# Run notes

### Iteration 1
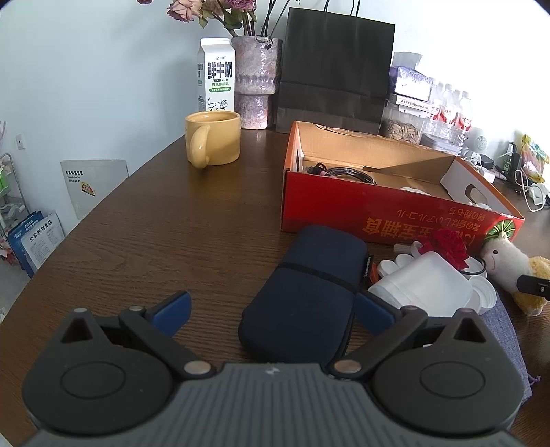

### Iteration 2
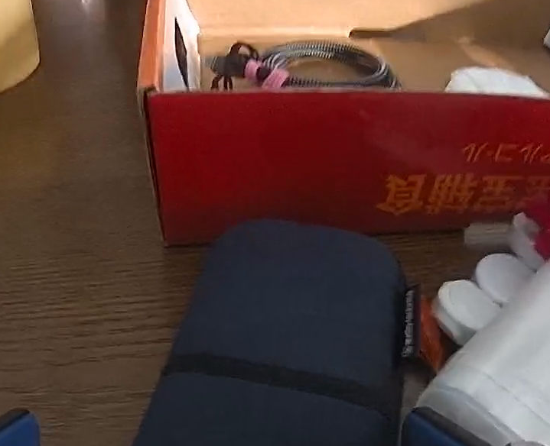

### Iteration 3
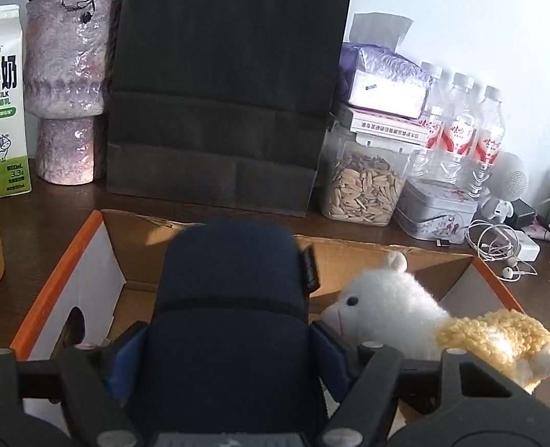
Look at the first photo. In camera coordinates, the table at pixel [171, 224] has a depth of 27.8 cm.
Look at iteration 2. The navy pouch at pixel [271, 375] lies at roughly 15.1 cm from the camera.
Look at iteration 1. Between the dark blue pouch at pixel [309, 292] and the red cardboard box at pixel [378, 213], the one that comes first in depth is the dark blue pouch.
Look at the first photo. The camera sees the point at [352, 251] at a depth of 21.3 cm.
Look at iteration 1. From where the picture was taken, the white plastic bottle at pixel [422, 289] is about 16.3 cm away.
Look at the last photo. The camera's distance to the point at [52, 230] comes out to 35.2 cm.
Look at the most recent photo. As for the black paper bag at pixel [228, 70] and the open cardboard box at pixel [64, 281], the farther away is the black paper bag.
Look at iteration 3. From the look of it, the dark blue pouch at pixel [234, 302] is 13.0 cm from the camera.
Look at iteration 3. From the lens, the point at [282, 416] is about 10.6 cm away.
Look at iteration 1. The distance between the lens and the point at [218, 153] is 40.0 cm.
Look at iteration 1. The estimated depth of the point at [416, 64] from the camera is 43.7 cm.
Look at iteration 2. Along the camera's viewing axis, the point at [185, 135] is 19.4 cm out.
